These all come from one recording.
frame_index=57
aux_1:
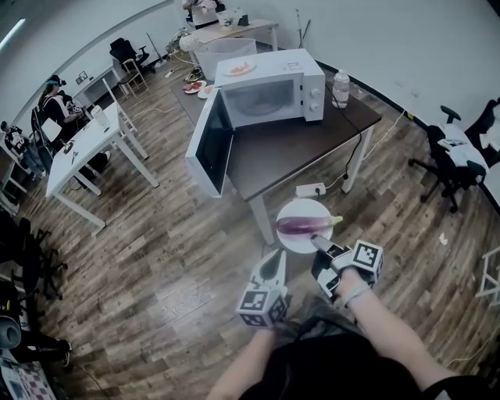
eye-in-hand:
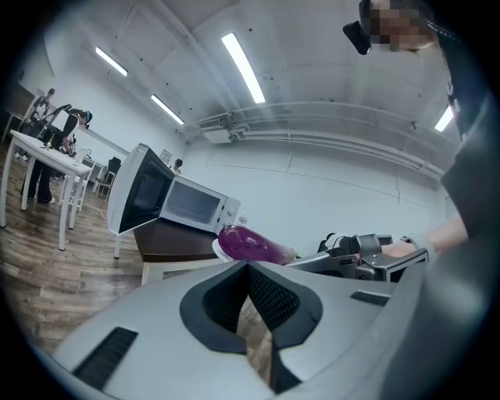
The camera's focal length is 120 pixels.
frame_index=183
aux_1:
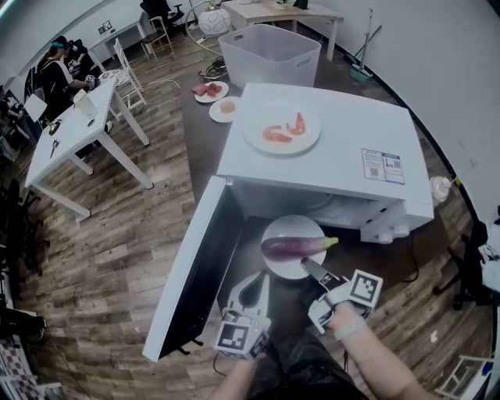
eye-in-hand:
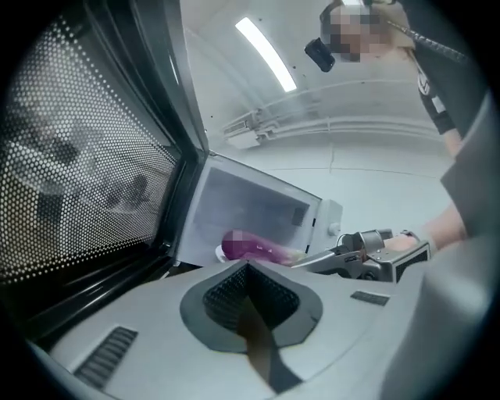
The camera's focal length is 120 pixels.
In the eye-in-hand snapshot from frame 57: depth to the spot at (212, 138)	3.4 m
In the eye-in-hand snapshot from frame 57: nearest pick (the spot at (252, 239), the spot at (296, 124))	The spot at (252, 239)
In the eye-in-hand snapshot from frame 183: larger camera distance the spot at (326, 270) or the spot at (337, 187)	The spot at (337, 187)
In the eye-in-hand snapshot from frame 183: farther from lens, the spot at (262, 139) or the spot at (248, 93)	The spot at (262, 139)
